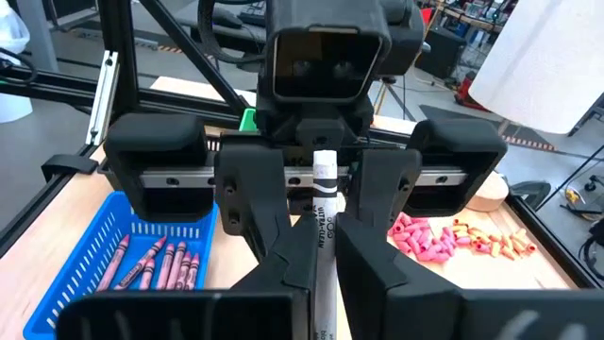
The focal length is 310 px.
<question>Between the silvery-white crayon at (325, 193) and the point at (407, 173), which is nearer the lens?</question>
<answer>the silvery-white crayon at (325, 193)</answer>
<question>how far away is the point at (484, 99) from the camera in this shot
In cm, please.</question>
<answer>46.6 centimeters</answer>
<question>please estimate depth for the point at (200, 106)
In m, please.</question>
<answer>0.590 meters</answer>
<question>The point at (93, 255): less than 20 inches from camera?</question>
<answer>yes</answer>
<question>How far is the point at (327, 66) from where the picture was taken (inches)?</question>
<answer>5.2 inches</answer>
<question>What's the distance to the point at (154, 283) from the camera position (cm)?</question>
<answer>30.9 centimeters</answer>
